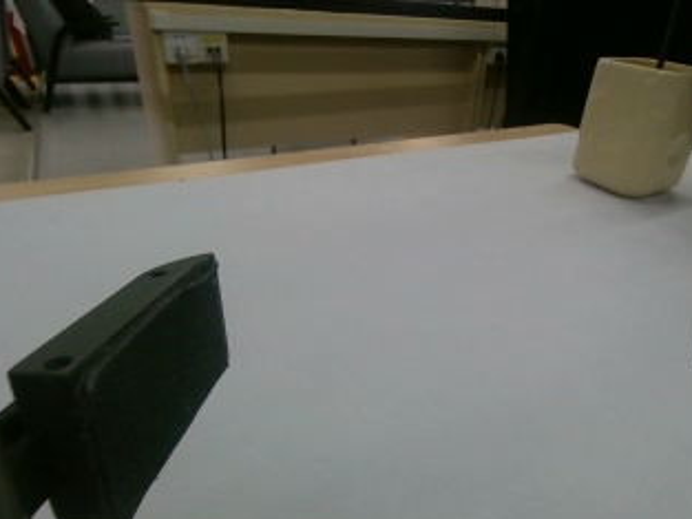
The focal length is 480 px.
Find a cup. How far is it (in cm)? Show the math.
Pixel: (646, 104)
Opposite edges: (625, 196), (657, 69)
Size in pixels = sqrt((657 - 625)^2 + (196 - 69)^2) = 131 px
Actual size ≈ 10.7 cm
Depth = focal length * actual size / size in pixels = 480 * 10.7 / 131 = 39.2 cm
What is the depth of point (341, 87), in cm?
165.6
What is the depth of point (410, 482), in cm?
17.2
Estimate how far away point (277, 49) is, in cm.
149.1
